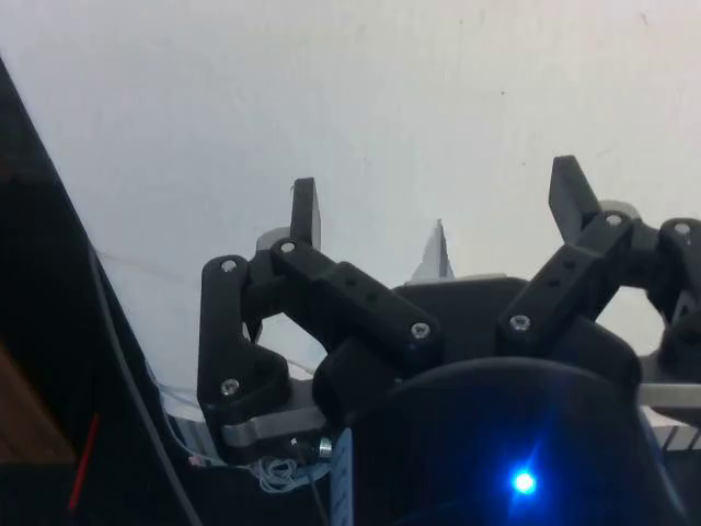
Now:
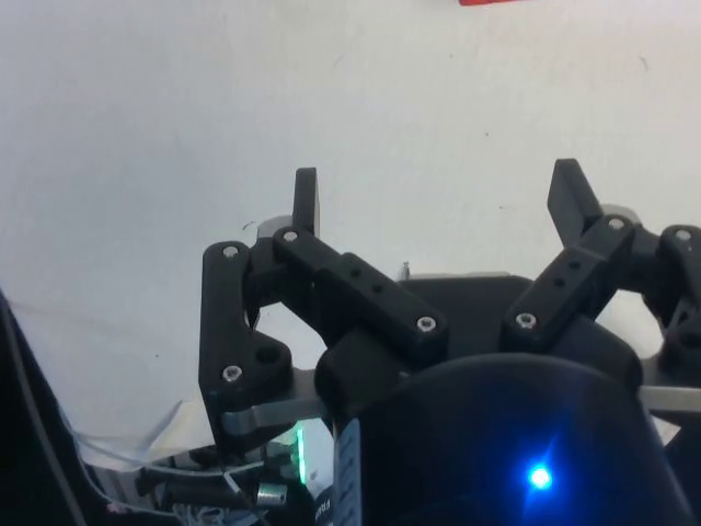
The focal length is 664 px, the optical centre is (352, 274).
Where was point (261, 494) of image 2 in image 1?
[322, 448]
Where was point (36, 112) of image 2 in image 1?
[117, 89]
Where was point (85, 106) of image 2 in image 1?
[156, 83]
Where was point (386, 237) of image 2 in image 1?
[418, 196]
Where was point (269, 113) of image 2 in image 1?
[307, 83]
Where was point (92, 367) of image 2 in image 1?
[171, 321]
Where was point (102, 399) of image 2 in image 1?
[180, 351]
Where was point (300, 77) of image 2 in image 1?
[331, 49]
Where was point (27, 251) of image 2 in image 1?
[114, 213]
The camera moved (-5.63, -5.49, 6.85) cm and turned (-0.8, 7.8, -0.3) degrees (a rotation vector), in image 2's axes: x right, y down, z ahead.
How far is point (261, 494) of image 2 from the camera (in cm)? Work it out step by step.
Same point in image 1: (322, 448)
Lens distortion: small
Without the rotation = (322, 448) rotated by (0.8, -7.8, 0.3) degrees = (230, 440)
Disparity in y = 440 - 494 = -54 px
Pixels from centre = 440 - 274 = 166 px
Depth = (focal length * move down - pixels from centre * move ahead) / disparity = (664 * (-5.49) - 166 * 6.85) / (-54) = (-3645.36 - 1137.1) / (-54) = -4782.46 / (-54) = 88.6 cm
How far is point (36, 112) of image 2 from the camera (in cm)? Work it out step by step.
Same point in image 1: (117, 89)
Lens distortion: small
Without the rotation = (117, 89) rotated by (0.8, -7.8, 0.3) degrees = (9, 66)
Disparity in y = 66 - 112 = -46 px
Pixels from centre = 66 - 274 = -208 px
Depth = (focal length * move down - pixels from centre * move ahead) / disparity = (664 * (-5.49) - (-208) * 6.85) / (-46) = (-3645.36 - (-1424.8)) / (-46) = -2220.56 / (-46) = 48.3 cm
